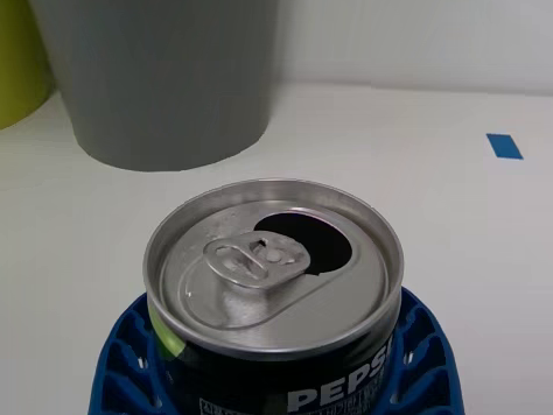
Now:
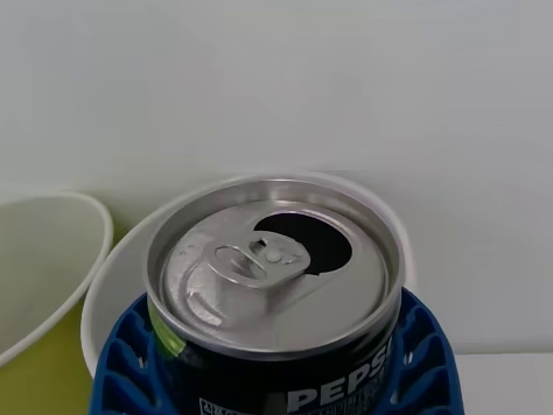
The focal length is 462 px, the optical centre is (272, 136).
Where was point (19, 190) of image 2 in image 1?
out of view
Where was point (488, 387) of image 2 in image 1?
[373, 102]
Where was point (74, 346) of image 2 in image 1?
out of view
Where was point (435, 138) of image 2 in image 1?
out of view
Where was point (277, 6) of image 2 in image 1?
out of view
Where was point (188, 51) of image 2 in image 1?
out of view
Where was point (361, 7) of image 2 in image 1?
out of view
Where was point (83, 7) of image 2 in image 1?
out of view
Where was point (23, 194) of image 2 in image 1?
out of view
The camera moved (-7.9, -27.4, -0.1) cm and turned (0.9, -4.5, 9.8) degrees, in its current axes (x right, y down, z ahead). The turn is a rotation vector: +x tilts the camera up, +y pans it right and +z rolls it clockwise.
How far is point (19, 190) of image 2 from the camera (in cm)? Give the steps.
Same point in image 1: out of view, so can't triangulate
Estimated depth ≈ 41.2 cm
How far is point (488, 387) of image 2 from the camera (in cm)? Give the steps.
Same point in image 1: (373, 102)
Lens distortion: small
Without the rotation = (373, 102) rotated by (-0.9, 4.5, -9.8) degrees = (405, 89)
Parallax in y = 89 − 387 = -298 px
Pixels from centre = 89 − 136 = -47 px
Depth = (focal length × move down − pixels from centre × move ahead) / parallax = (462 × (-27.4) − (-47) × (-0.1)) / (-298) = (-12658.8 − 4.7) / (-298) = -12663.5 / (-298) = 42.5 cm
